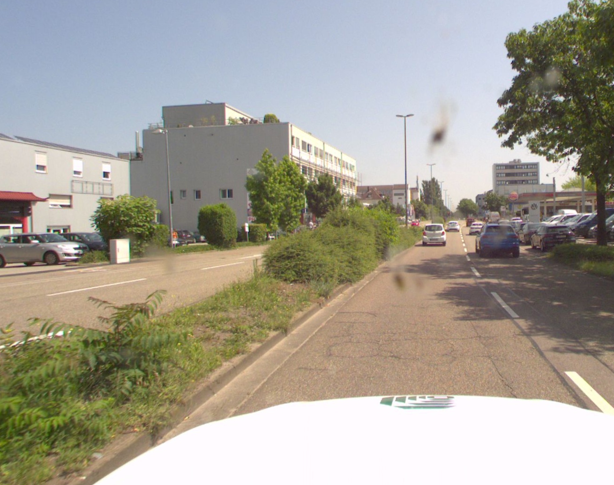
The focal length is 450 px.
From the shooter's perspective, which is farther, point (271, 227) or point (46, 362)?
point (271, 227)

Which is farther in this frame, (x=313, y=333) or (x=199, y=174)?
(x=199, y=174)

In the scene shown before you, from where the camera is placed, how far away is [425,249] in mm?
26938

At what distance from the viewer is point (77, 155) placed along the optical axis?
158 feet

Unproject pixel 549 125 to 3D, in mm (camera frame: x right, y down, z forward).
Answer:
(10180, -4858, 17288)

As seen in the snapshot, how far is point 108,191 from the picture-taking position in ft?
170

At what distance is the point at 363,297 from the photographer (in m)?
9.92

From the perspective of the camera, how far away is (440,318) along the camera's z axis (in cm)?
731

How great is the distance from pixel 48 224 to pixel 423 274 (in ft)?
132

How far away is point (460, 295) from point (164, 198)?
6058 centimetres

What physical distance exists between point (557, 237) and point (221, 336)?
20786 mm

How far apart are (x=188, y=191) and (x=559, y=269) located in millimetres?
55402

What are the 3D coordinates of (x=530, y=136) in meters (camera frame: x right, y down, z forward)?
(11.03, -5.19, 20.51)

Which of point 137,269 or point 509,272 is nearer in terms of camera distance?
point 509,272

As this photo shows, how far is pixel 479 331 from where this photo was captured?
6312 millimetres

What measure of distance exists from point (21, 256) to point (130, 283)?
40.6ft

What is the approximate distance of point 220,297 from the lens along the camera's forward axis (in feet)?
26.8

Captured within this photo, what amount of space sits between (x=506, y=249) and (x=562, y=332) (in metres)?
13.5

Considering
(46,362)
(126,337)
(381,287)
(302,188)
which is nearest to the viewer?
(46,362)

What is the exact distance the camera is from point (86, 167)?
161 feet

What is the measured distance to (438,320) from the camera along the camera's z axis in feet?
23.4

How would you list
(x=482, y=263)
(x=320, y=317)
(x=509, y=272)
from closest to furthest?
(x=320, y=317) → (x=509, y=272) → (x=482, y=263)

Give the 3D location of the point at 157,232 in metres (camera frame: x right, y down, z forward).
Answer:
(-7.16, -0.54, 25.43)
